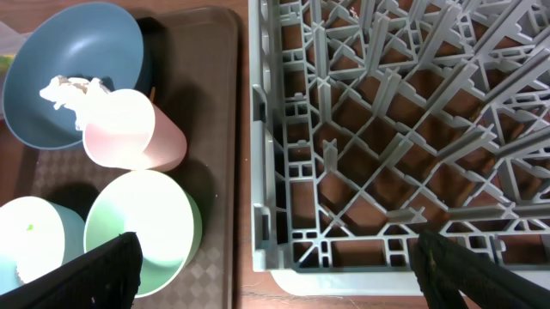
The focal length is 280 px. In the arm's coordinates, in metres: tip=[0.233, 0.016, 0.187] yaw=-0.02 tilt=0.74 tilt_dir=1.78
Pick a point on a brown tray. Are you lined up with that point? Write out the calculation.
Brown tray: pixel (190, 37)
Spot straight below the gripper: (312, 243)
Offset right in the picture: about -0.154 m
Offset up in the picture: about 0.262 m
Picture right, in the arm's axes = (cos(yaw), sin(yaw)) = (cos(-0.02), sin(-0.02)) = (1.000, -0.020)
Picture up, in the arm's axes = (-sin(yaw), cos(yaw)) = (0.020, 1.000)
Move = offset right * picture right + offset up * picture up = -0.154 * (1.000, -0.020) + 0.262 * (0.020, 1.000) = (-0.149, 0.265) m
Target = tip + move = (0.233, 0.016) + (-0.149, 0.265) = (0.084, 0.281) m
Distance to move = sqrt((-0.149)^2 + 0.265^2) = 0.304 m
Lined up (within 0.02 m)? 0.304 >= 0.02, so no
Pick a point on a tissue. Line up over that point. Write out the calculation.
Tissue: pixel (77, 93)
Spot straight below the gripper: (312, 243)
Offset right in the picture: about -0.294 m
Offset up in the picture: about 0.179 m
Picture right, in the arm's axes = (cos(yaw), sin(yaw)) = (cos(-0.02), sin(-0.02)) = (1.000, -0.020)
Picture up, in the arm's axes = (-sin(yaw), cos(yaw)) = (0.020, 1.000)
Move = offset right * picture right + offset up * picture up = -0.294 * (1.000, -0.020) + 0.179 * (0.020, 1.000) = (-0.290, 0.185) m
Target = tip + move = (0.233, 0.016) + (-0.290, 0.185) = (-0.057, 0.201) m
Distance to move = sqrt((-0.290)^2 + 0.185^2) = 0.344 m
Lined up to begin with (within 0.02 m)? 0.344 >= 0.02, so no
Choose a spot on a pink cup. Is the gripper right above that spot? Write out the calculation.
Pink cup: pixel (134, 140)
Spot straight below the gripper: (312, 243)
Offset right in the picture: about -0.180 m
Offset up in the picture: about 0.101 m
Picture right, in the arm's axes = (cos(yaw), sin(yaw)) = (cos(-0.02), sin(-0.02)) = (1.000, -0.020)
Picture up, in the arm's axes = (-sin(yaw), cos(yaw)) = (0.020, 1.000)
Move = offset right * picture right + offset up * picture up = -0.180 * (1.000, -0.020) + 0.101 * (0.020, 1.000) = (-0.178, 0.105) m
Target = tip + move = (0.233, 0.016) + (-0.178, 0.105) = (0.055, 0.121) m
Distance to move = sqrt((-0.178)^2 + 0.105^2) = 0.207 m
Lined up (within 0.02 m)? 0.207 >= 0.02, so no
